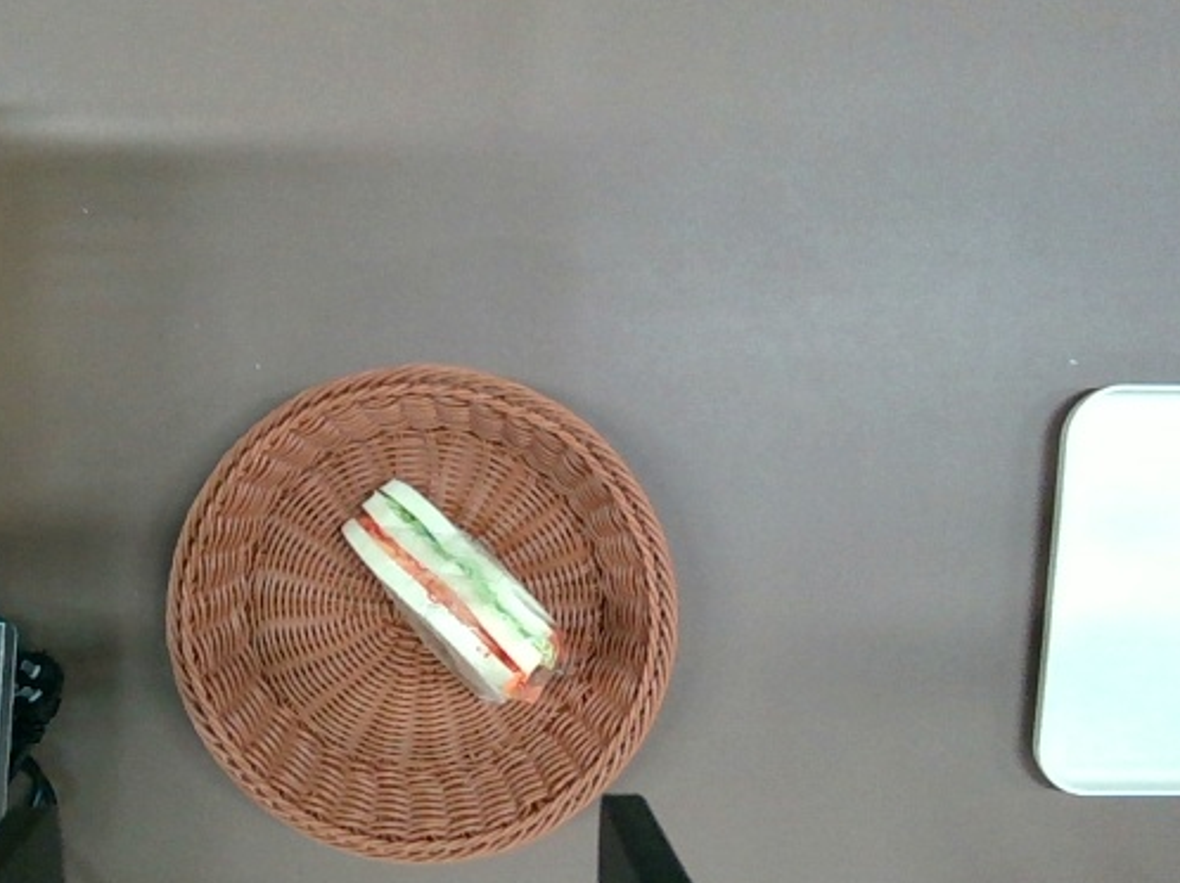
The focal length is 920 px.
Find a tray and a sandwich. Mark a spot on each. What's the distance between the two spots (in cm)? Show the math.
Tray: at (1136, 593), depth ≈ 58.6 cm
Sandwich: at (453, 590), depth ≈ 48.7 cm
Gap in the image plane ≈ 43.7 cm
Depth gap = 58.6 − 48.7 = 9.9 cm
Total distance = √(gap in the image plane² + depth gap²) = √(43.7² + 9.9²) = 44.8 cm
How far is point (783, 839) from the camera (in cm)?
60.8
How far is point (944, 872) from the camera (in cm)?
61.2
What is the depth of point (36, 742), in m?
0.578
